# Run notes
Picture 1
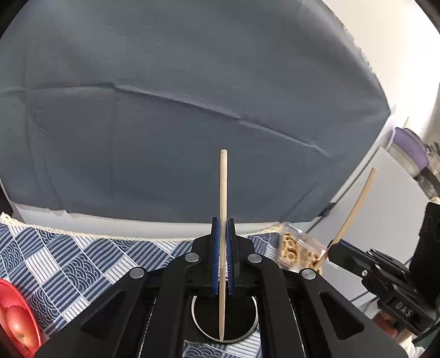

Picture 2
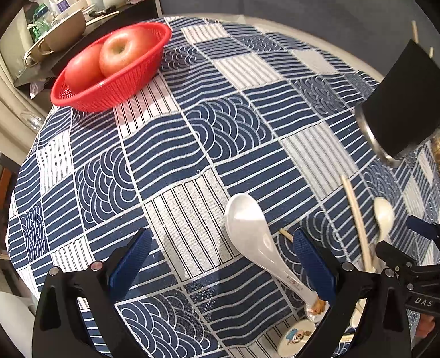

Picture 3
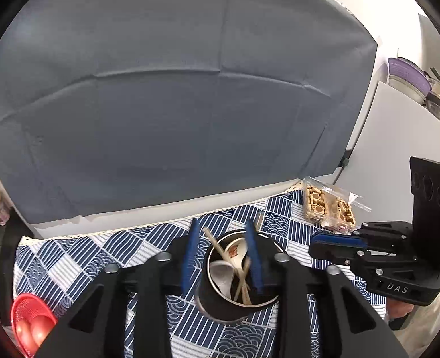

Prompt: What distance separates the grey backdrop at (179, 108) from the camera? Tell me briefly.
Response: Looks like 0.284 m.

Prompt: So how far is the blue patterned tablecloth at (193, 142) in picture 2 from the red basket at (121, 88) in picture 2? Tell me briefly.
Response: Straight line: 0.101 m.

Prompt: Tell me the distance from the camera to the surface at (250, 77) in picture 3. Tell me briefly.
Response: The depth is 0.288 m.

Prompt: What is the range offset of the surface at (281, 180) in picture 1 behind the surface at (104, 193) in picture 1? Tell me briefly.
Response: It's 0.134 m farther away.

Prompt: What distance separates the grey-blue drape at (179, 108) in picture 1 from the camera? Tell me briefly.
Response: 0.250 m from the camera.

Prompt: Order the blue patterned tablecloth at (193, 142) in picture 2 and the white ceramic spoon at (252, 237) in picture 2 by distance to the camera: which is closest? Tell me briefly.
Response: That would be the white ceramic spoon.

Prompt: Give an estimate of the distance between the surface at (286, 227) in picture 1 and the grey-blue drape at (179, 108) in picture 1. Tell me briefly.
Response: Estimated: 0.508 m.

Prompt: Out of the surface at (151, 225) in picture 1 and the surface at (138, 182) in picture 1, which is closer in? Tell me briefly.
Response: That would be the surface at (138, 182) in picture 1.

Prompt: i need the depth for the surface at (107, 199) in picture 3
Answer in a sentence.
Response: The camera is 0.344 m from the surface at (107, 199) in picture 3.

